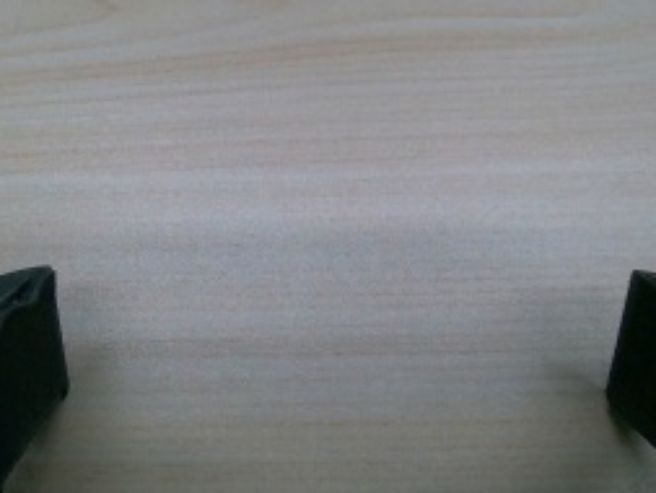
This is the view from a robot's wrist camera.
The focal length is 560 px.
Along the viewing direction, how far away is the surface at x=646, y=346? (in meters)
Answer: approximately 0.082 m
Along the viewing direction, how far away is the surface at x=281, y=1? (in meters)
Answer: approximately 0.139 m
Along the viewing direction, how far away is the surface at x=620, y=245? (in meters)
Answer: approximately 0.113 m
Along the viewing direction, how far away is the surface at x=76, y=463? (in meters)
Answer: approximately 0.088 m
Along the viewing direction, how far away is the surface at x=198, y=211? (in meters)
Answer: approximately 0.110 m
Along the viewing direction, how far away is the surface at x=615, y=432? (in meters)
Answer: approximately 0.097 m
depth from camera for the surface at x=566, y=115
(in meters)
Answer: approximately 0.128 m
